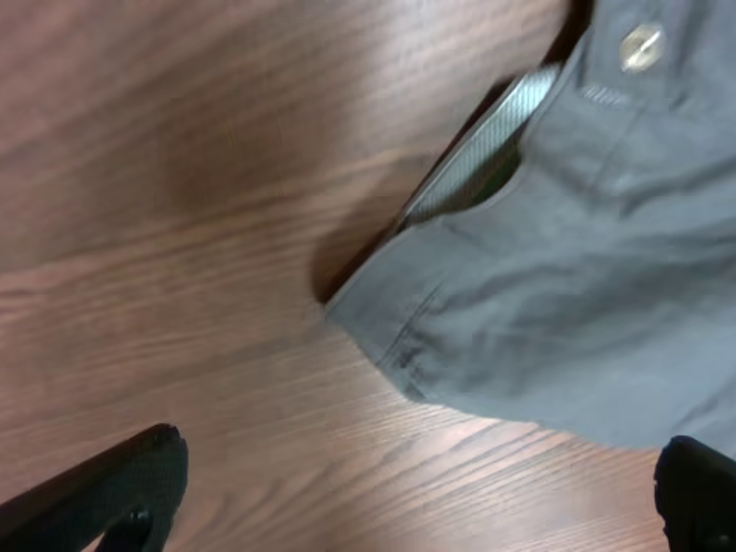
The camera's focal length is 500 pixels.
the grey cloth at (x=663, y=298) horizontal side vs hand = Right
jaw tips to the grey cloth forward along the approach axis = 15.2 centimetres
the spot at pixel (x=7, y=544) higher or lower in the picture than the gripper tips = Lower
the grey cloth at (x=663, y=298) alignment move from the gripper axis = 12.2 centimetres right and 4.9 centimetres down
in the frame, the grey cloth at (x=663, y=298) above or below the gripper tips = Above
